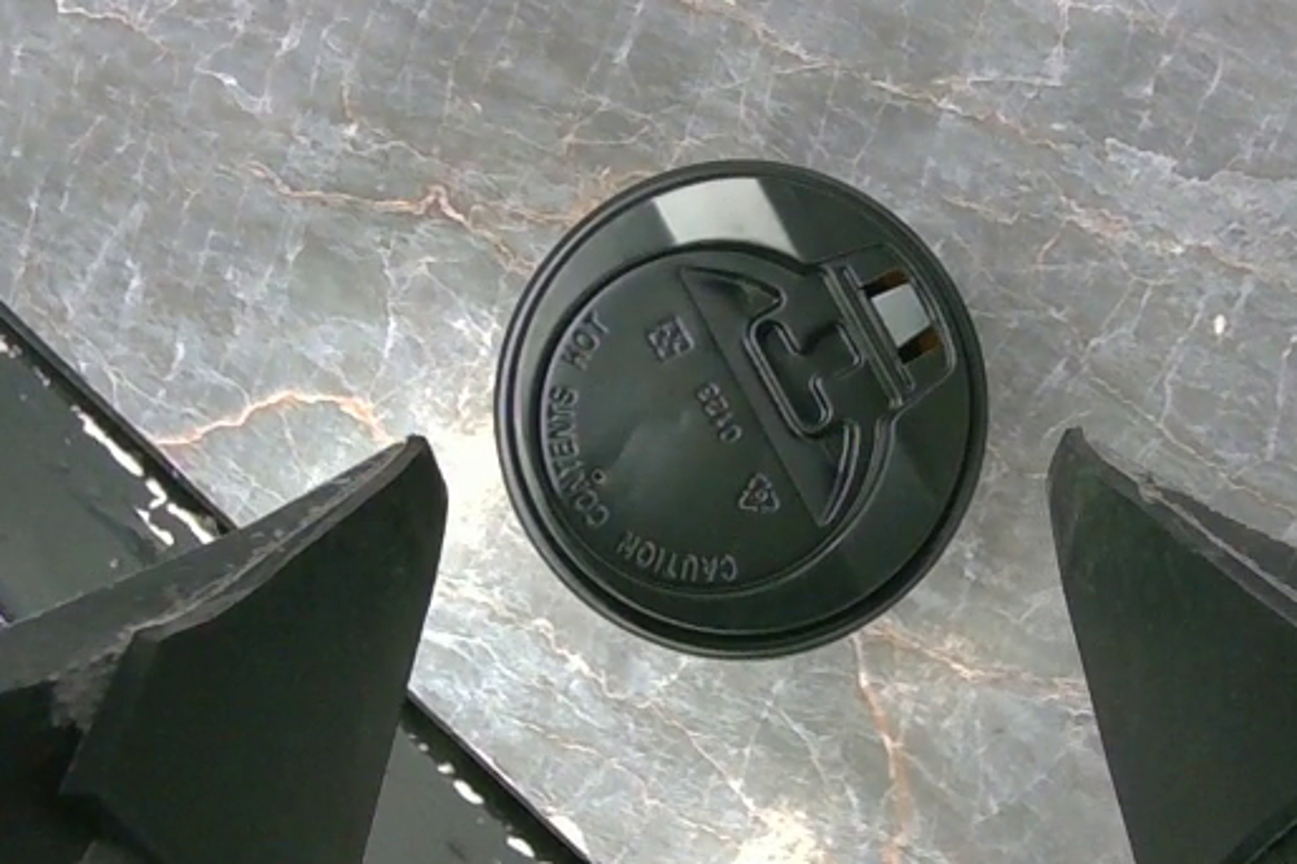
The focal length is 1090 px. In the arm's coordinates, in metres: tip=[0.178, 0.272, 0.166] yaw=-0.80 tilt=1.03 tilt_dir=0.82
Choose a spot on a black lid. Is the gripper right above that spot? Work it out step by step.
Black lid: pixel (741, 361)
Where the gripper would land: (762, 470)
Error right in the picture: about -0.005 m
Error up in the picture: about 0.018 m
Picture right, in the arm's axes = (cos(yaw), sin(yaw)) = (cos(-0.80), sin(-0.80)) = (0.697, -0.717)
Picture up, in the arm's axes = (-sin(yaw), cos(yaw)) = (0.717, 0.697)
Move = error right * picture right + error up * picture up = -0.005 * (0.697, -0.717) + 0.018 * (0.717, 0.697) = (0.009, 0.016) m
Target = tip + move = (0.178, 0.272) + (0.009, 0.016) = (0.187, 0.288) m
Length of the move = sqrt(0.009^2 + 0.016^2) = 0.018 m
Lined up (within 0.02 m)? 0.018 < 0.02, so yes
